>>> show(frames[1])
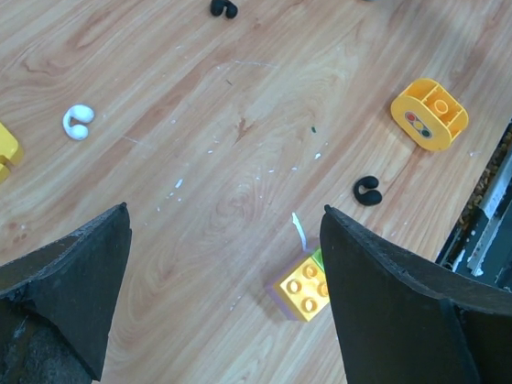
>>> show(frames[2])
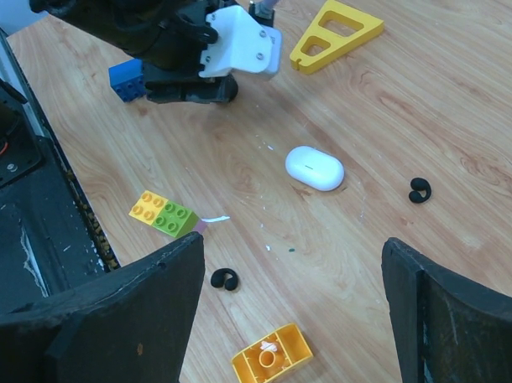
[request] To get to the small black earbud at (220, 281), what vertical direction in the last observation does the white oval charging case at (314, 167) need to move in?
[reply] Down.
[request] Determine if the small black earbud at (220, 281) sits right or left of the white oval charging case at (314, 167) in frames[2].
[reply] Left.
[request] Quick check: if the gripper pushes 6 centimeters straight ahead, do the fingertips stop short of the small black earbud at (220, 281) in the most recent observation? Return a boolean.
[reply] True
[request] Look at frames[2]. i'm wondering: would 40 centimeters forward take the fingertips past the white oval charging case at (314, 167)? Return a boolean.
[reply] True
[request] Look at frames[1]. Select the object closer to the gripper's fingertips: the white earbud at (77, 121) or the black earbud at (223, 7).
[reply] The white earbud.
